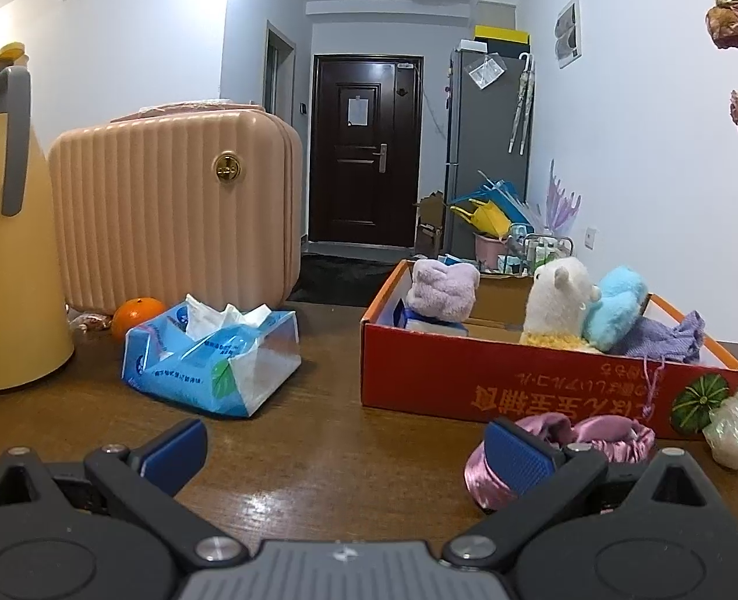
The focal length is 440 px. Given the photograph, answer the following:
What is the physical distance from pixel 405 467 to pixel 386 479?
0.018 meters

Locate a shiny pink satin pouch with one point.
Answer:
[600, 445]

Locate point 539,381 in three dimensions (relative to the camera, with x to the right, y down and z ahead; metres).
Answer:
(0.125, 0.058, 0.297)

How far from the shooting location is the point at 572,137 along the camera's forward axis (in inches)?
74.61

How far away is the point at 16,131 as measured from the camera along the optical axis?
231mm

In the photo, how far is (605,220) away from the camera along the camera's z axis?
1525mm

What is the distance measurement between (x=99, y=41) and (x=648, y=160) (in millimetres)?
3315

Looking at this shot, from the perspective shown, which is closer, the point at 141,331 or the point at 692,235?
the point at 141,331

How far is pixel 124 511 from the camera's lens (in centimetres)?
6.7

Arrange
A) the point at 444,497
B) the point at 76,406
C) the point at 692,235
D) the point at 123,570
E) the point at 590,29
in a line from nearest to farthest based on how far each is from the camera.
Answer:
the point at 123,570, the point at 444,497, the point at 76,406, the point at 692,235, the point at 590,29

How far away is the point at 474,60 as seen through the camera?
2567 mm

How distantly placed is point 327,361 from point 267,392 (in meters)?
0.087

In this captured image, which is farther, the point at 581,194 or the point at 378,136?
the point at 378,136

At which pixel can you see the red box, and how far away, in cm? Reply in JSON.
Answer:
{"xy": [495, 386], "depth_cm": 30.6}

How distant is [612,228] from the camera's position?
1463 millimetres

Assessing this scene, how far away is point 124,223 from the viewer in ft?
1.358

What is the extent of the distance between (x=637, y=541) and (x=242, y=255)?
1.344 feet

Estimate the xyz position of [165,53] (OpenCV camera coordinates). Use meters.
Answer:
(-1.290, -1.615, 2.274)

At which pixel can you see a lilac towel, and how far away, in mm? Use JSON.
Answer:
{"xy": [442, 292], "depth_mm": 336}

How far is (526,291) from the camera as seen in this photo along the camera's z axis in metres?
0.502
